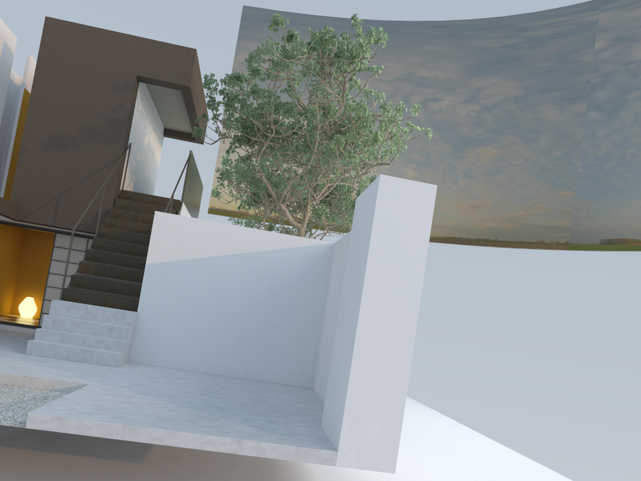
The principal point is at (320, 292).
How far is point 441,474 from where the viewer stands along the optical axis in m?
7.39

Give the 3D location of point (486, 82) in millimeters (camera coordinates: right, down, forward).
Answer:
(6314, -7966, 20997)

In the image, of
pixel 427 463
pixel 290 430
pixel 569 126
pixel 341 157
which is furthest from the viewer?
pixel 569 126

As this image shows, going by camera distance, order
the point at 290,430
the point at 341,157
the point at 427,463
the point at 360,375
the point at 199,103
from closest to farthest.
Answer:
the point at 360,375
the point at 290,430
the point at 427,463
the point at 341,157
the point at 199,103

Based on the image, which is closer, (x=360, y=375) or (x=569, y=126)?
(x=360, y=375)

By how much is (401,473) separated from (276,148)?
6262mm

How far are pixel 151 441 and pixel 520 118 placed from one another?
19.7 m

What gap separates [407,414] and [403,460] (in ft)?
15.8

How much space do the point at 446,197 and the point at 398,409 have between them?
17793 mm

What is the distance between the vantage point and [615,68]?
60.5 feet

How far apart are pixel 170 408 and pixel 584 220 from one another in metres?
17.1

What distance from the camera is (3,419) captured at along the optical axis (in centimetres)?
418

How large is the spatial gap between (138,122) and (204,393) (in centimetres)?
702

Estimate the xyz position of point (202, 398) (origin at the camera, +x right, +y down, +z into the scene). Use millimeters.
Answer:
(-1251, 1122, 5858)

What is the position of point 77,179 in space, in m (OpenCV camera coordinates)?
(-4.42, -2.06, 10.06)

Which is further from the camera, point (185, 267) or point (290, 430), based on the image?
point (185, 267)

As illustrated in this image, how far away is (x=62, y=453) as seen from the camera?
569cm

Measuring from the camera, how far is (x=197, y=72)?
11044 mm

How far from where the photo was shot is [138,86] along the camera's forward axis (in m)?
10.6

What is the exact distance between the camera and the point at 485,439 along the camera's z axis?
35.6ft

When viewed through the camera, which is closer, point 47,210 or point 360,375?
point 360,375

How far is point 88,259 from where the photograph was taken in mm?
8883

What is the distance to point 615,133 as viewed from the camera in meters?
18.1
